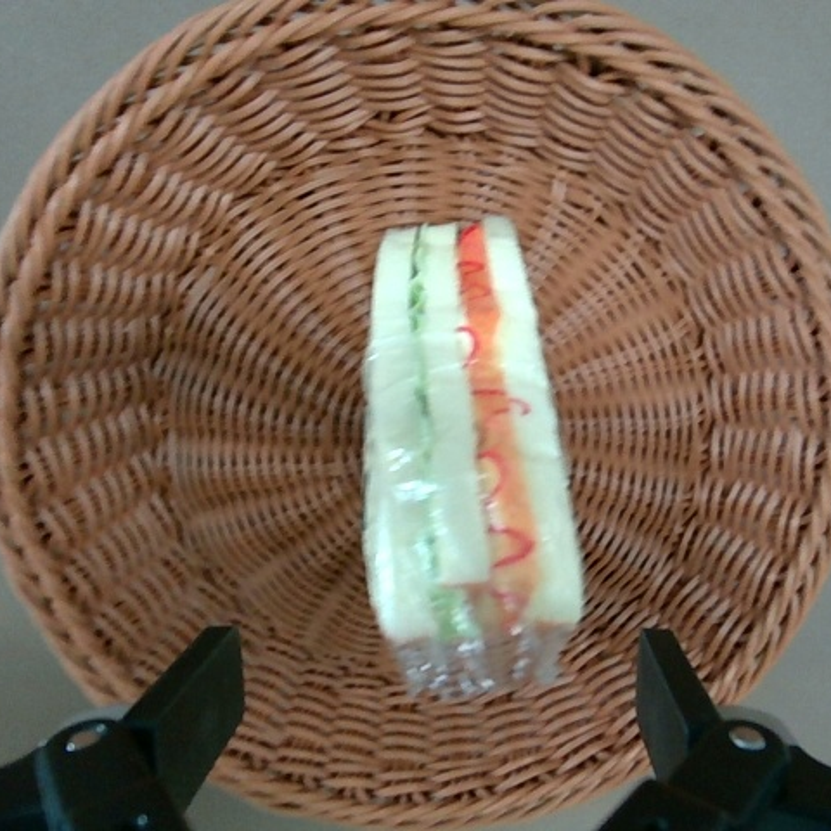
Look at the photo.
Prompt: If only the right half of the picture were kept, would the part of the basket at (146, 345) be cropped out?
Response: yes

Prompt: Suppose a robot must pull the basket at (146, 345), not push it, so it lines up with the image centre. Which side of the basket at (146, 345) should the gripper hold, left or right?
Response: right

